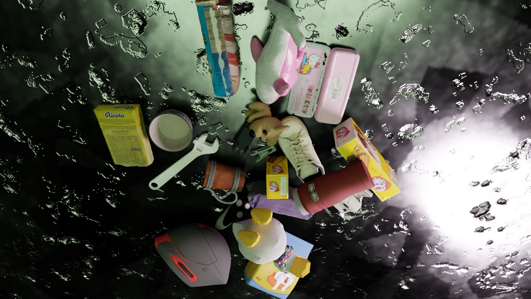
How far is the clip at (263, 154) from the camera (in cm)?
109.2
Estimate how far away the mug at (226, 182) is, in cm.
110.6
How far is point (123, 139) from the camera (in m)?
1.02
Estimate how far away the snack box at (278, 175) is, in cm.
108.5
